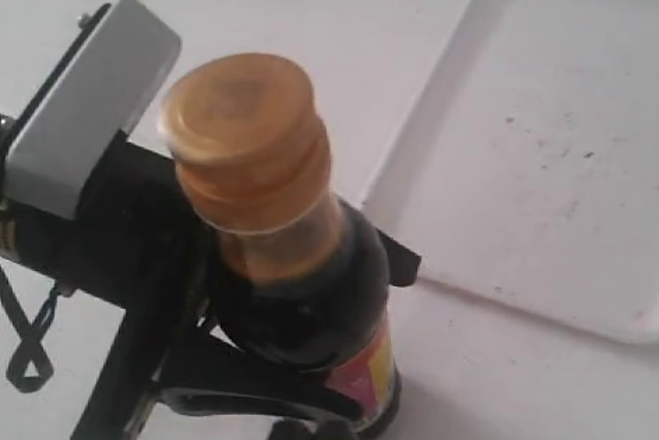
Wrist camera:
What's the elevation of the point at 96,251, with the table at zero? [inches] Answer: 6.4
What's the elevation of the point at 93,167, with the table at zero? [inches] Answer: 8.5
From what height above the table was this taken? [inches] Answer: 14.6
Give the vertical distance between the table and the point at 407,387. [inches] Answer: 0.0
